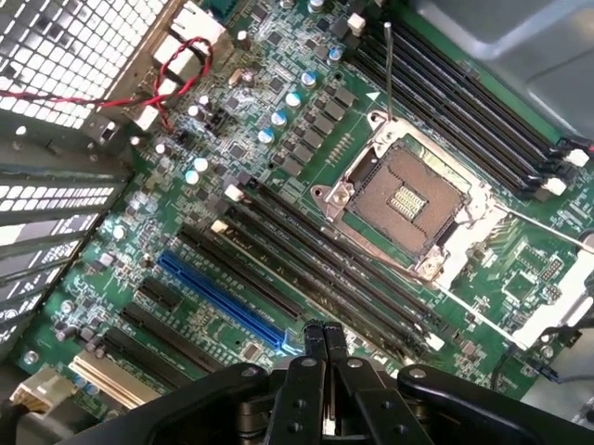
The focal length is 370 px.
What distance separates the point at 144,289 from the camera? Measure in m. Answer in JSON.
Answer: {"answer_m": 0.216}
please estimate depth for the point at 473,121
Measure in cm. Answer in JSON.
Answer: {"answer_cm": 21.8}
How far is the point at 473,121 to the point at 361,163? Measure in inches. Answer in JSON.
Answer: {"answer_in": 2.8}
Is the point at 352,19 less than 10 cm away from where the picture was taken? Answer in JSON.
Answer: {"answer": false}
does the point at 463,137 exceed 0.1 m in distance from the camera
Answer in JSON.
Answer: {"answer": true}
